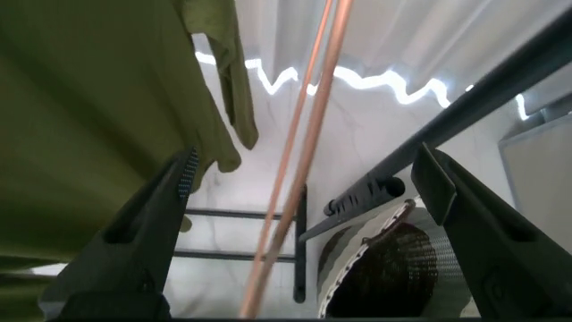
**Can you measure the surface at (457,52) to the surface at (242,284)? Measure in inches.**
About 45.0 inches.

**Give the depth of the surface at (349,262) relative to the camera. Measure in inches.**
About 23.6 inches.

**Given the surface at (527,137) and the surface at (31,108), return the one farther from the camera.**
The surface at (527,137).

**Work out how far the surface at (457,52) is from the camera's viewpoint. Measure in inches.**
About 42.2 inches.

